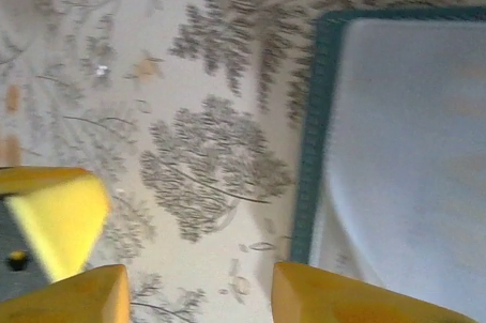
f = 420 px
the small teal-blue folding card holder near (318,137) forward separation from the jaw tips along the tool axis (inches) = 1.6
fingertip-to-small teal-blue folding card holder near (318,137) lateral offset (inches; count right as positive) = 1.4
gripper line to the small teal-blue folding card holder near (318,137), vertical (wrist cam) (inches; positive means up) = 0.7
